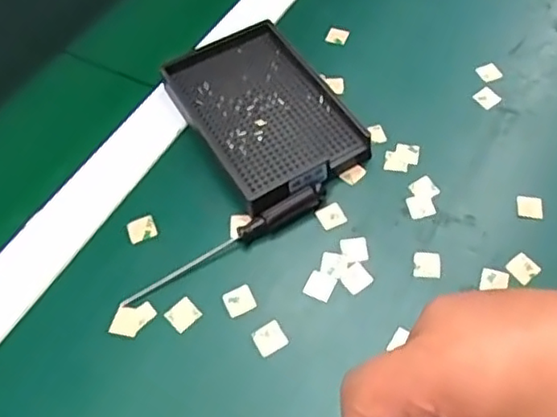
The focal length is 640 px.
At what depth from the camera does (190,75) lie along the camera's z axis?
45.3cm

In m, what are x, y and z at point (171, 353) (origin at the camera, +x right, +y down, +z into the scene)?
(-0.056, 0.077, 0.370)

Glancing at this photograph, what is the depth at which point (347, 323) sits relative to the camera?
36.7 cm

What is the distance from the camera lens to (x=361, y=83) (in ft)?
1.50

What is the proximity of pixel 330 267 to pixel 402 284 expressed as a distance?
0.04m

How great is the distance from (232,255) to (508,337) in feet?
0.63

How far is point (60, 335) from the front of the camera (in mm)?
381

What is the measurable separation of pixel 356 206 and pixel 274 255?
0.194 feet

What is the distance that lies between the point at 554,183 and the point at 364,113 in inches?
5.33

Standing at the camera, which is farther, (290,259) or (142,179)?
(142,179)

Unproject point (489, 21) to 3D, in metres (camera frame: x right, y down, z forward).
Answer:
(0.167, -0.148, 0.481)

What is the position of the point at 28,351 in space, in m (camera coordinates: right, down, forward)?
(-0.132, 0.075, 0.378)

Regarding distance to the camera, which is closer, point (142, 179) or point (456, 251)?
point (456, 251)

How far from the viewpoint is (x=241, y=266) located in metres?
0.39

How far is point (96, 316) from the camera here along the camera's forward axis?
0.38 metres

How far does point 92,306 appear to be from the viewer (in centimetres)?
38.9

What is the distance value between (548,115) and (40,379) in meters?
0.35

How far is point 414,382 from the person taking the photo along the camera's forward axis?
25.3cm

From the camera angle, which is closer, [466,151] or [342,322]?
[342,322]

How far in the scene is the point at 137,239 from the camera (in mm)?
409

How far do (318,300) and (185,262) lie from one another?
3.28 inches
